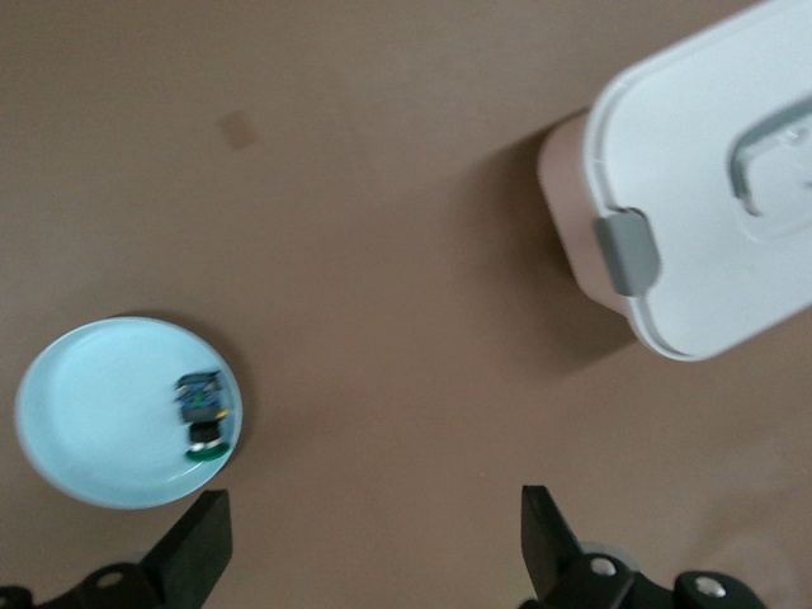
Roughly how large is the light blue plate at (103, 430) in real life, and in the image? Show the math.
Real size ≈ 18.4 cm
Opposite edges: (129, 317), (129, 508)
Size in the image = 508 − 317 = 191 px
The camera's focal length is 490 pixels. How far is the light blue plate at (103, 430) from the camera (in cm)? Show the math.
Depth = focal length × real size ÷ size in the image = 490 × 18.4 ÷ 191 = 47.2 cm
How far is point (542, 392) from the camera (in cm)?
54.4
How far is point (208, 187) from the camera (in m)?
0.436
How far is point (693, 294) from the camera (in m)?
0.376
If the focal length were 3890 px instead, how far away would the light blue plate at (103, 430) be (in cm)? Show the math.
Depth = focal length × real size ÷ size in the image = 3890 × 18.4 ÷ 191 = 374.7 cm
